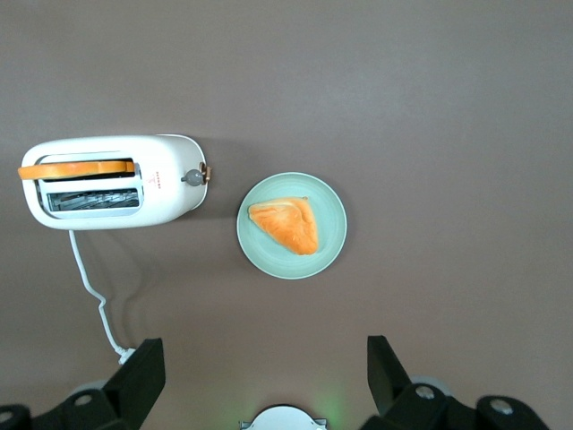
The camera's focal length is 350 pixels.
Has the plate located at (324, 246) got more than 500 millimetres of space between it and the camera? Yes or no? yes
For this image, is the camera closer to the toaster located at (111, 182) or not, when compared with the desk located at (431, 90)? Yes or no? yes
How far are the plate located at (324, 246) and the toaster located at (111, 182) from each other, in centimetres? around 37.2 centimetres
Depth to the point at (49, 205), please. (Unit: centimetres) around 47.5 centimetres
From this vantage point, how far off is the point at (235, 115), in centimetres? around 61.1 centimetres
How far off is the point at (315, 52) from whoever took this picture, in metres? around 0.591 metres
